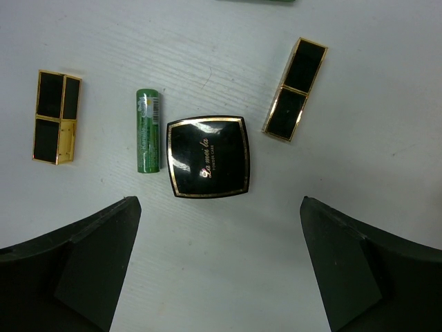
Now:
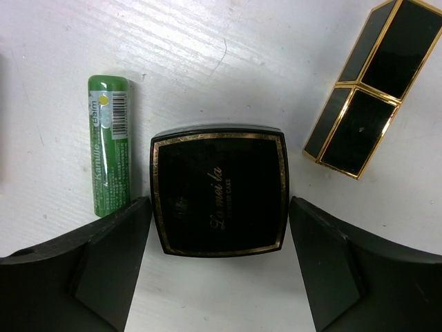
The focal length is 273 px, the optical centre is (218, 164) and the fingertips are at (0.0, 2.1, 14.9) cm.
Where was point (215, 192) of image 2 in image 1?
[204, 153]
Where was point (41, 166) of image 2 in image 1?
[101, 147]
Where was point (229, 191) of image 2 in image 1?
[213, 152]
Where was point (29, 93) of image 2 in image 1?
[98, 102]
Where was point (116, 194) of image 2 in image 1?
[154, 157]
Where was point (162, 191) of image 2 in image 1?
[173, 155]
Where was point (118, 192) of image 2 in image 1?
[155, 156]
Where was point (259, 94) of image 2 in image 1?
[232, 97]
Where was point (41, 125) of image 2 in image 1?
[103, 121]
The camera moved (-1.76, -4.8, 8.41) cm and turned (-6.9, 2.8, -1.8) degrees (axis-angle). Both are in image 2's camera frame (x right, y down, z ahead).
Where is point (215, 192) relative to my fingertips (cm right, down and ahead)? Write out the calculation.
Match in image 1: (204, 153)
Lens distortion: small
Without the rotation = (204, 153) rotated by (6.9, -2.8, 1.8) degrees = (191, 119)
Shift in y = 119 − 192 = -73 px
Pixels from centre = 119 − 164 = -45 px
Depth = (focal length × move down − pixels from centre × move ahead) ÷ shift = (273 × (-4.8) − (-45) × 8.41) ÷ (-73) = (-1310.4 − (-378.45)) ÷ (-73) = -931.95 ÷ (-73) = 12.8 cm
Right of the camera = (x − centre x) × depth ÷ focal length = (215 − 218) × 12.8 ÷ 273 = -0.1 cm
Down from the camera = (y − centre y) × depth ÷ focal length = (192 − 164) × 12.8 ÷ 273 = 1.3 cm
From the fingertips = (right, down, depth) − fingertips = (-0.1, 1.3, 12.8) − (0.0, 2.1, 14.9) = (-0.1, -0.8, -2.1) cm
Would the fingertips close on that exact spot? no
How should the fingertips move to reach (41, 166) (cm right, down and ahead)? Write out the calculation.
Match in image 1: (101, 147)
Lens distortion: small
Without the rotation = (101, 147) rotated by (6.9, -2.8, 1.8) degrees = (84, 109)
Shift in y = 109 − 166 = -57 px
Pixels from centre = 109 − 164 = -55 px
Depth = (focal length × move down − pixels from centre × move ahead) ÷ shift = (273 × (-4.8) − (-55) × 8.41) ÷ (-57) = (-1310.4 − (-462.55)) ÷ (-57) = -847.85 ÷ (-57) = 14.9 cm
Right of the camera = (x − centre x) × depth ÷ focal length = (41 − 218) × 14.9 ÷ 273 = -9.7 cm
Down from the camera = (y − centre y) × depth ÷ focal length = (166 − 164) × 14.9 ÷ 273 = 0.1 cm
From the fingertips = (right, down, depth) − fingertips = (-9.7, 0.1, 14.9) − (0.0, 2.1, 14.9) = (-9.7, -2.0, 0.0) cm
Would the fingertips close on that exact spot? no
